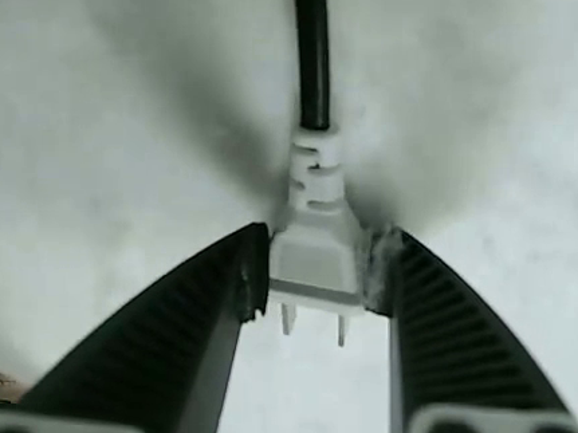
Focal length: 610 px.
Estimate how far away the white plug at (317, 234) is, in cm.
12.9
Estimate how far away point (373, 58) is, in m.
0.110
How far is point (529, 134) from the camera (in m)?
0.112
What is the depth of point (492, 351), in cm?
9.3
